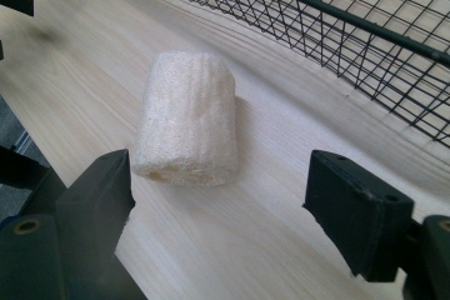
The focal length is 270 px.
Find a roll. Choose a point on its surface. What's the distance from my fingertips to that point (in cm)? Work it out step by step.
Where the fingertips would meet: at (216, 165), depth ≈ 11.2 cm
Roll: at (189, 123), depth ≈ 15.3 cm
Ahead = object depth − fingertip depth = 15.3 − 11.2 = 4.1 cm
Right of the fingertips ≈ -1.2 cm
Down from the fingertips ≈ -2.1 cm
Total distance = √(ahead² + right² + down²) = √(4.1² + (-1.2)² + (-2.1)²) = 4.8 cm
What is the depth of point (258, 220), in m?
0.183
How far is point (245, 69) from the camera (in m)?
0.212
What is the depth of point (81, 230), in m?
0.067
